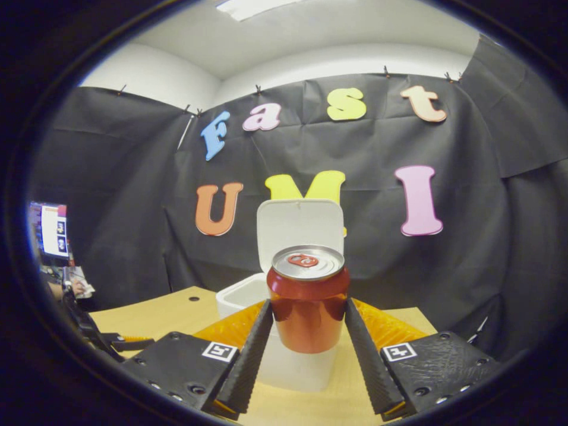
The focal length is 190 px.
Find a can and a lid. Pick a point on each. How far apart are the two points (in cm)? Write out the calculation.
Can: at (308, 276), depth ≈ 10.9 cm
Lid: at (298, 221), depth ≈ 40.6 cm
Difference in the image plane ≈ 4.3 cm
Depth difference = 40.6 - 10.9 = 29.7 cm
Total distance = sqrt(difference in the image plane^2 + depth difference^2) = sqrt(4.3^2 + 29.7^2) = 30.0 cm
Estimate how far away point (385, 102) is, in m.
0.728
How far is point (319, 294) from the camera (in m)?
0.107
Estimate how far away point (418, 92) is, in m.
0.643
